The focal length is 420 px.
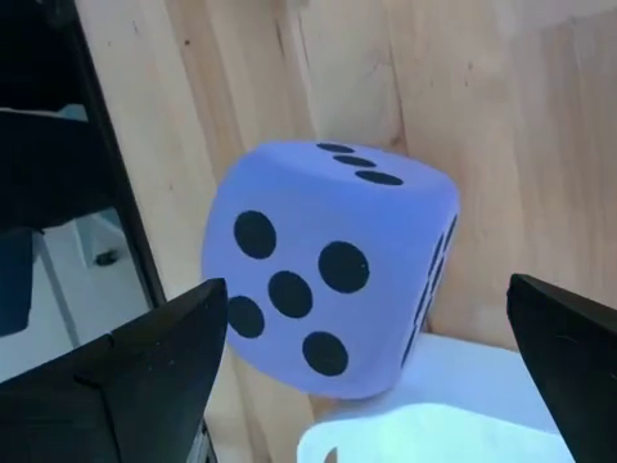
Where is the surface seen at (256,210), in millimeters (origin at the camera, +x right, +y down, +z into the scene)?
(-17, -7, 138)

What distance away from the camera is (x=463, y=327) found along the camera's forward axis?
0.198m

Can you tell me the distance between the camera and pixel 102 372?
63 millimetres

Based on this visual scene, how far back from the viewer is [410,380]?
0.543ft

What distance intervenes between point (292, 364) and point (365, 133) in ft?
0.357

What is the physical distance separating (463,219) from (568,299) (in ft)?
0.335

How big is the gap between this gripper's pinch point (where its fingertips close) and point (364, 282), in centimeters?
1.9

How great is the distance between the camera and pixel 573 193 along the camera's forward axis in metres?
0.161

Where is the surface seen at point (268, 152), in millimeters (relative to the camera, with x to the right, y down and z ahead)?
(-14, -27, 145)

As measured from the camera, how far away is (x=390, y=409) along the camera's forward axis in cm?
14.9

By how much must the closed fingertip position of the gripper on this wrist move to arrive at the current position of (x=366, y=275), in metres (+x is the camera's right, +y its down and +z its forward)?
(-0.001, -0.004, 0.017)

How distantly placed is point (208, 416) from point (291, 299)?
21.3 cm

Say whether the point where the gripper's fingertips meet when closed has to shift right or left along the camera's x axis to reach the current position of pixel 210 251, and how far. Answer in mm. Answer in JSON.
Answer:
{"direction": "left", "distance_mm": 53}

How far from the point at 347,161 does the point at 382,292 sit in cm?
5.4

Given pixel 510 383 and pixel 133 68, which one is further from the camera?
pixel 133 68

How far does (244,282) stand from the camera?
150 millimetres

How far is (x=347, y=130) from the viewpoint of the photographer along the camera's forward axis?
20.0 cm

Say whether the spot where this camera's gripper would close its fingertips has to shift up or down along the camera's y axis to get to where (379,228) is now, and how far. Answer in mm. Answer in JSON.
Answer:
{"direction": "up", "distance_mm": 19}

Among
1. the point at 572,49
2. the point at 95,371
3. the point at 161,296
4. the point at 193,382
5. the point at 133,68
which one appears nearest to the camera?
the point at 95,371

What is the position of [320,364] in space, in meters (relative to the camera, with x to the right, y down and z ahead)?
(0.004, 0.045, 0.143)

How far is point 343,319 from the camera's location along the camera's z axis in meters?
0.134

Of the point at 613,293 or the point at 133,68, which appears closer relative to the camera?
the point at 613,293

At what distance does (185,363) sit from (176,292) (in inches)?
8.50

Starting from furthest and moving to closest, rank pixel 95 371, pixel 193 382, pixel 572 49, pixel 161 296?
pixel 161 296, pixel 572 49, pixel 193 382, pixel 95 371

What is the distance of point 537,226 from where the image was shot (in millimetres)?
170

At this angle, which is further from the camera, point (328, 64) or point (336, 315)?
point (328, 64)

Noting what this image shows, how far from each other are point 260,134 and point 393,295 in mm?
132
